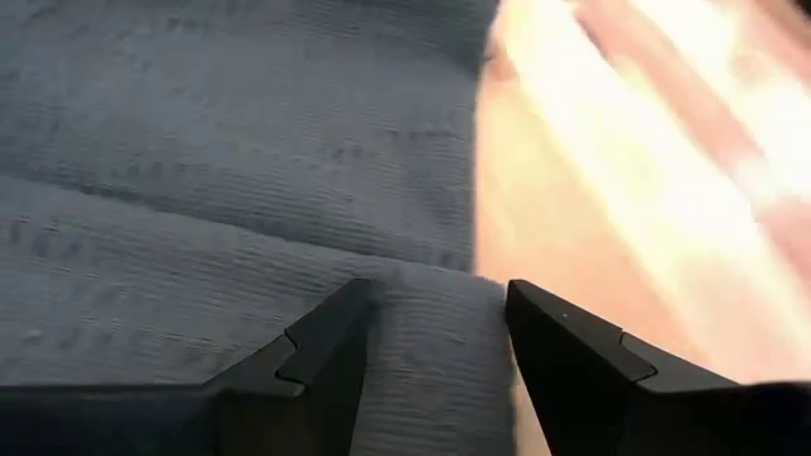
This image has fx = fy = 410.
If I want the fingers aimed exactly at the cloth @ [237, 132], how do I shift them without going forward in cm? Left by 6.2 cm / up by 4.0 cm
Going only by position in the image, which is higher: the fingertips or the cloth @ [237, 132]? The cloth @ [237, 132]
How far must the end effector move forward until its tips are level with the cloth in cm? 3.1 cm
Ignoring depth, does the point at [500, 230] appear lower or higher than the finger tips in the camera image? Higher
